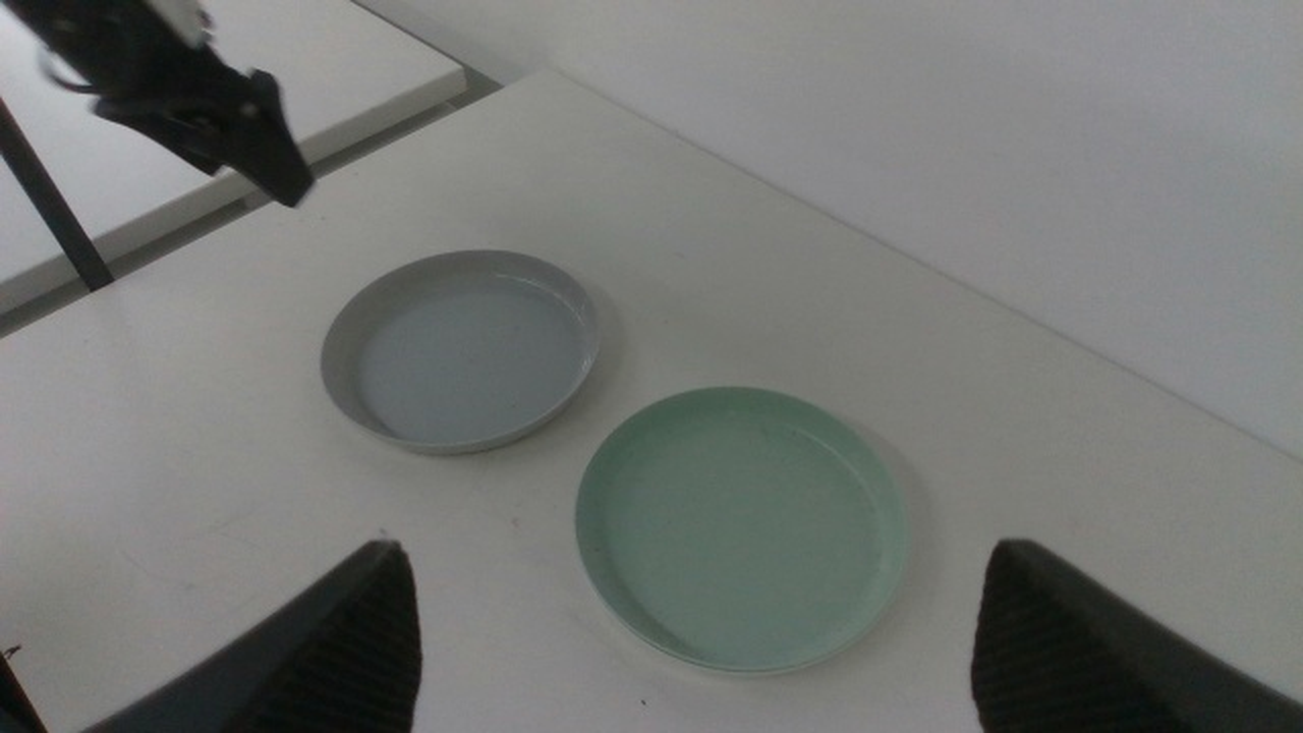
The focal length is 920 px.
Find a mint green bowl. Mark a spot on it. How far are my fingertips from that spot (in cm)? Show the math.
Where the fingertips would meet: at (703, 610), depth ≈ 11.9 cm
Mint green bowl: at (744, 528), depth ≈ 53.8 cm
Forward = object depth − fingertip depth = 53.8 − 11.9 = 41.9 cm
Right of the fingertips ≈ 4.7 cm
Down from the fingertips ≈ 6.4 cm
Total distance = √(forward² + right² + down²) = √(41.9² + 4.7² + 6.4²) = 42.6 cm
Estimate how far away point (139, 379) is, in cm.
62.6
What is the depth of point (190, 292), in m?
0.685
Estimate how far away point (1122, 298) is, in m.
0.589
